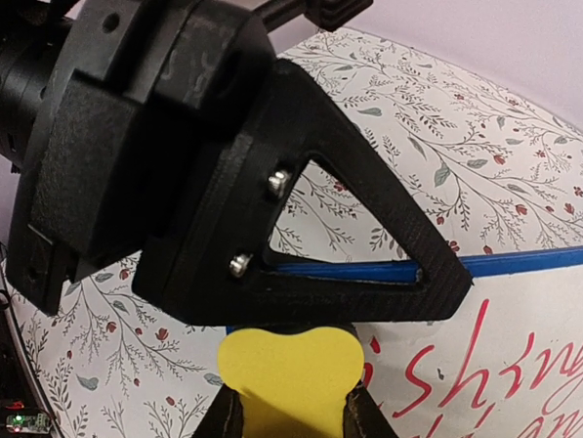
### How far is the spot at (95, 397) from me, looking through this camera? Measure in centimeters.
About 23.2cm from the camera.

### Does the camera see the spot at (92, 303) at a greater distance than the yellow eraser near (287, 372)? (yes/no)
Yes.

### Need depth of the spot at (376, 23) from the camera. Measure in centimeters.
55.1cm from the camera.

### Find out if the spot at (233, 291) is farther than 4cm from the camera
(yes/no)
Yes.

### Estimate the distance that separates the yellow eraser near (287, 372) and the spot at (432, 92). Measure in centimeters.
Estimated: 45.7cm.

